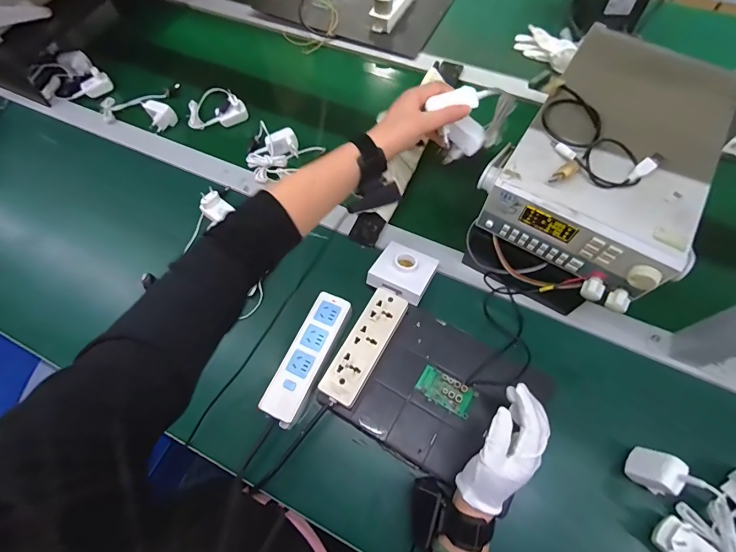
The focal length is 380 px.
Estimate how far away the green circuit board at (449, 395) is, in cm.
52.1
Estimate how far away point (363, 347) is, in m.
0.526
